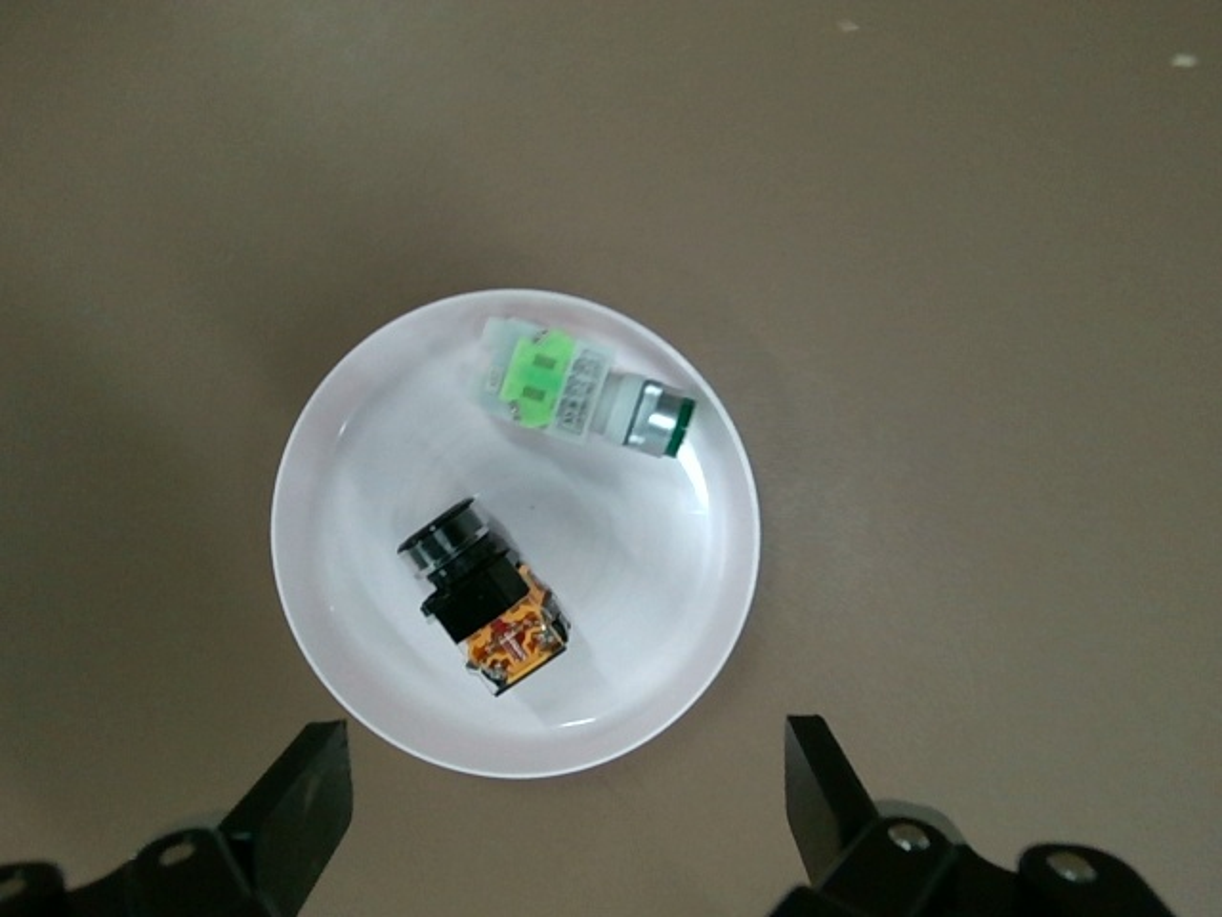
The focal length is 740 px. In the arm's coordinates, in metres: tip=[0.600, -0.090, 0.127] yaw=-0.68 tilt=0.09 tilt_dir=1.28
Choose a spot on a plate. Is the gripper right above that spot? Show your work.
Plate: at (642, 543)
Where the gripper would land: (596, 600)
Error right in the picture: about 0.018 m
Error up in the picture: about 0.022 m
Picture right, in the arm's axes = (cos(yaw), sin(yaw)) = (cos(-0.68), sin(-0.68)) = (0.778, -0.629)
Picture up, in the arm's axes = (-sin(yaw), cos(yaw)) = (0.629, 0.778)
Move = error right * picture right + error up * picture up = 0.018 * (0.778, -0.629) + 0.022 * (0.629, 0.778) = (0.028, 0.006) m
New position = tip + move = (0.600, -0.090) + (0.028, 0.006) = (0.628, -0.084) m
Distance to move = sqrt(0.028^2 + 0.006^2) = 0.029 m
Lined up (within 0.02 m)? 0.029 >= 0.02, so no
